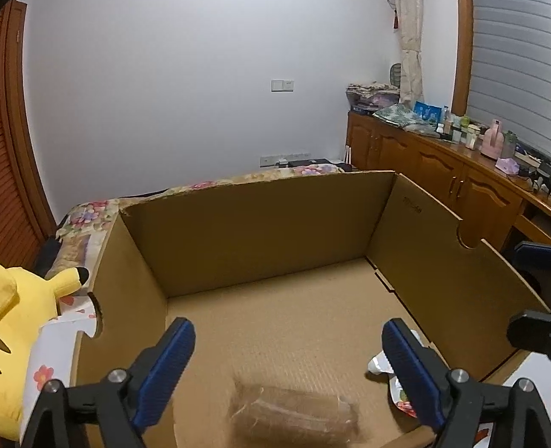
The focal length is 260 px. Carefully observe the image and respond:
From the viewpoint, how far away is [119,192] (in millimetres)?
1667

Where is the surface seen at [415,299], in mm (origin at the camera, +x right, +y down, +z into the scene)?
(149, 78, 241)

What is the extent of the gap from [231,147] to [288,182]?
5.543 feet

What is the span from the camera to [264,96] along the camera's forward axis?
1686 mm

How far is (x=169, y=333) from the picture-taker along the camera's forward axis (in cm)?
8.9

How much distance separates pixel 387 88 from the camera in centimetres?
163.1

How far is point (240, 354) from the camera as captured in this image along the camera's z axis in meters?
0.22

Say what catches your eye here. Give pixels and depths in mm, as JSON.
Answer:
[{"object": "wooden cabinet", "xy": [463, 180], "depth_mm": 1066}, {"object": "open cardboard box", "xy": [275, 231], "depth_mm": 268}]

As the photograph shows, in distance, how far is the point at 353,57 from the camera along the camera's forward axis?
1.68 meters

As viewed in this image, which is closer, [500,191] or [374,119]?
[500,191]

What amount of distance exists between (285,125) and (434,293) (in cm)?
182.6

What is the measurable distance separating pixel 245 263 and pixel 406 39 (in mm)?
1996

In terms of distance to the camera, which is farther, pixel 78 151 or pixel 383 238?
pixel 78 151

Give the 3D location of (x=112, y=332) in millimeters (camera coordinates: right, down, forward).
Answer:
(-107, 66, 134)

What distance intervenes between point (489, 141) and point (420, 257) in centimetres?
138.3

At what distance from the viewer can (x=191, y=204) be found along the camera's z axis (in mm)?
228

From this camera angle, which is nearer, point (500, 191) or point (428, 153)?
point (500, 191)

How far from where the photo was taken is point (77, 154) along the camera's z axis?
1395 mm
